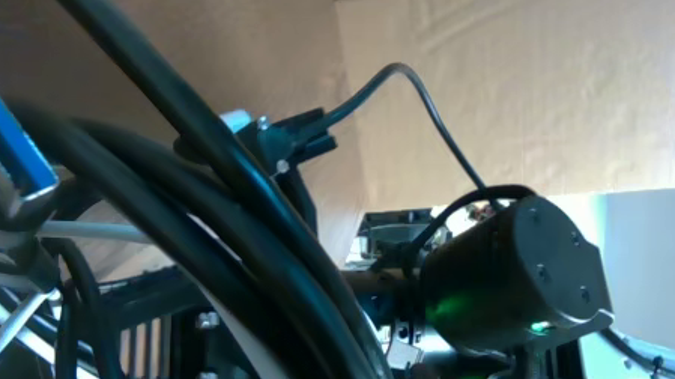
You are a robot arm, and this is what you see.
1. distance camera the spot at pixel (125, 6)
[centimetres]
About 34.3 centimetres
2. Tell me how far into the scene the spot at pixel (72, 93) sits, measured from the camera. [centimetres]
About 29.3 centimetres
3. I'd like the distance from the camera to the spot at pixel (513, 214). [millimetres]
About 180 millimetres
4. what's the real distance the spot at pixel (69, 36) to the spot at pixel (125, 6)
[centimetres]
About 6.1 centimetres
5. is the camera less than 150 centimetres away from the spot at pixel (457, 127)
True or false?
True
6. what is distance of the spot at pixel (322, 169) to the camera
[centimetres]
About 71.9 centimetres
